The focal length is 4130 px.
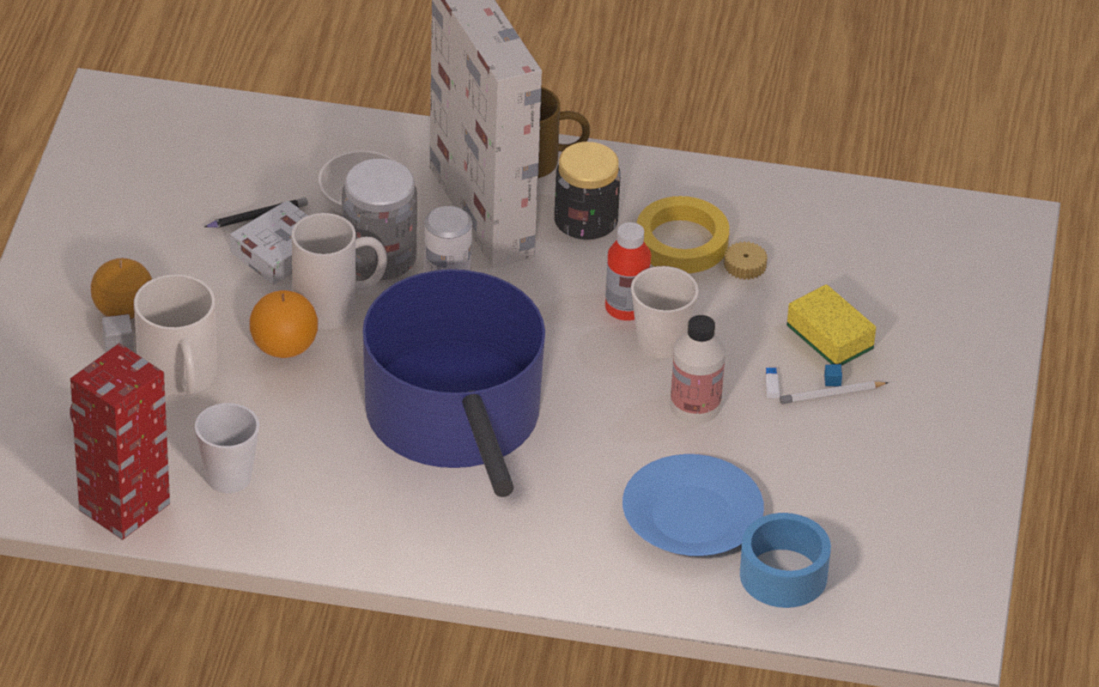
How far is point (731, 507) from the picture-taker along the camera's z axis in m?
4.49

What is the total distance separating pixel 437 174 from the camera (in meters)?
4.86

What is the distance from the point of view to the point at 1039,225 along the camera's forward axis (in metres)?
4.84

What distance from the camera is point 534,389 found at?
14.821ft

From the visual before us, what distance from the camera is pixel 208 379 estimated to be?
4.60 meters

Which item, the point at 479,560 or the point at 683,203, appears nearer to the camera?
the point at 479,560

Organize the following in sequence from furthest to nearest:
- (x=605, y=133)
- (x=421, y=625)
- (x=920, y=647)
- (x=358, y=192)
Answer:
(x=605, y=133) > (x=421, y=625) > (x=358, y=192) > (x=920, y=647)

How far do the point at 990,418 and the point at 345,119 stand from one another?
2.894 feet

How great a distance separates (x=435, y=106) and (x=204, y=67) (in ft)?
4.43

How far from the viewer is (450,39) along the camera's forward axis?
4.68 m

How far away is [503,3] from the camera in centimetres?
621.8

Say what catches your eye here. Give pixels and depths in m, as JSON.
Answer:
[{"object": "mug", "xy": [178, 331], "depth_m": 4.522}, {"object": "pencil", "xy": [830, 392], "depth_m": 4.617}]

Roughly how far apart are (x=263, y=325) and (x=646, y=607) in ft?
1.84

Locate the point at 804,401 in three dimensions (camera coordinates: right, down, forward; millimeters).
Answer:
(286, 65, 4616)

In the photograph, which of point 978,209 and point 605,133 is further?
point 605,133

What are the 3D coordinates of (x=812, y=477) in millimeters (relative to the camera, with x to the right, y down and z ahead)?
(289, 147, 4529)

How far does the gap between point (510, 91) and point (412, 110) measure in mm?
1458

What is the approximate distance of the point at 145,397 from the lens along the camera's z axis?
170.36 inches
